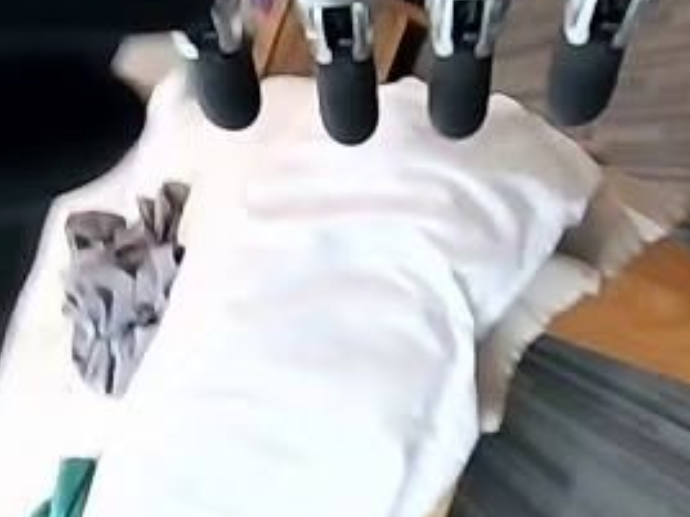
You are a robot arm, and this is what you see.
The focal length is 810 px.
The distance from the camera to the spot at (x=513, y=199) is 619 mm.
The camera is separated from the spot at (x=626, y=430) by 882 mm.
The scene depth at the spot at (x=444, y=322) is 631 mm.
